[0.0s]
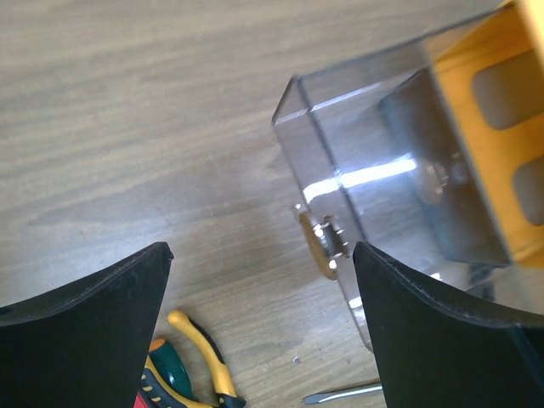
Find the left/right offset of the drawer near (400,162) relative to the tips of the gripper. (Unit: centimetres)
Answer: Right by 12.4 cm.
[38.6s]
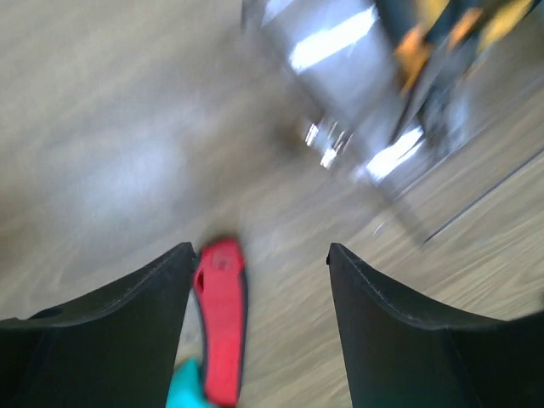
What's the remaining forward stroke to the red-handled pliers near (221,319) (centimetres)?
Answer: Approx. 0.8 cm.
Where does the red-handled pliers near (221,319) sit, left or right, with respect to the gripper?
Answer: Left.
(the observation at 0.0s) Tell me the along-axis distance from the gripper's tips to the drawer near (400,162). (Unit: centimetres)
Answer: Approx. 15.0 cm.
